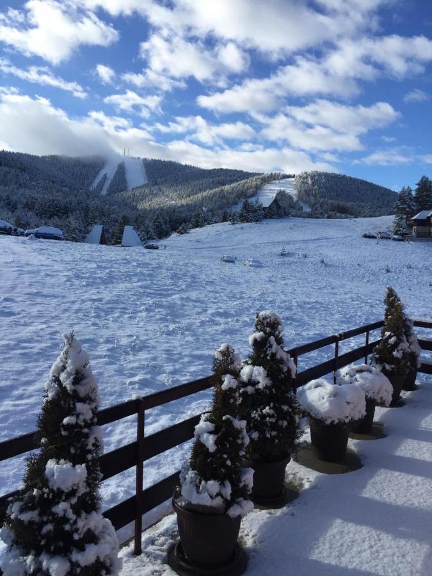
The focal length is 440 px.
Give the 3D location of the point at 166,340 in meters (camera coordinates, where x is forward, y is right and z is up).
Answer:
(10.34, -1.18, -1.24)

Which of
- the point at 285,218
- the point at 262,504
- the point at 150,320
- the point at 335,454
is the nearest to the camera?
the point at 262,504

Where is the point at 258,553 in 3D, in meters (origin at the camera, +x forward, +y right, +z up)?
(3.31, 0.32, -2.02)

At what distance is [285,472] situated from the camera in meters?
4.33

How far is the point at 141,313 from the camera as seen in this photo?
40.8 feet

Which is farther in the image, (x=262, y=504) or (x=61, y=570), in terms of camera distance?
(x=262, y=504)

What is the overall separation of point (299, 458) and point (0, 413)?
428 cm

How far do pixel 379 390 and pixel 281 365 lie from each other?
2066 mm

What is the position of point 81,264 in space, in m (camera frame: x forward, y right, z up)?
(18.72, -5.78, 1.00)

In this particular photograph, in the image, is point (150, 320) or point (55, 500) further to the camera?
point (150, 320)

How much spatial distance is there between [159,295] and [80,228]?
207ft

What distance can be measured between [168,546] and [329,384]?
2502 mm

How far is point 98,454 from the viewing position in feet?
8.12

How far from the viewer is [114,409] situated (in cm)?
310

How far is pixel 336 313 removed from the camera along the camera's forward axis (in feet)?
49.4

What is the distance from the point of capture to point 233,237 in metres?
56.4

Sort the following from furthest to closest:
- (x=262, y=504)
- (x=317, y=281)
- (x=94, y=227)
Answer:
1. (x=94, y=227)
2. (x=317, y=281)
3. (x=262, y=504)

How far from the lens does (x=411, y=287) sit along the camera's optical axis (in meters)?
26.9

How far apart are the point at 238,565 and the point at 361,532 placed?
1.11m

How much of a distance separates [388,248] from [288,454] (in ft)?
152

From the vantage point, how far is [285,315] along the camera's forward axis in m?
14.1

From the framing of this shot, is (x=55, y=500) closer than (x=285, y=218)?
Yes

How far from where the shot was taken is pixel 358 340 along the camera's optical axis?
12.1 metres
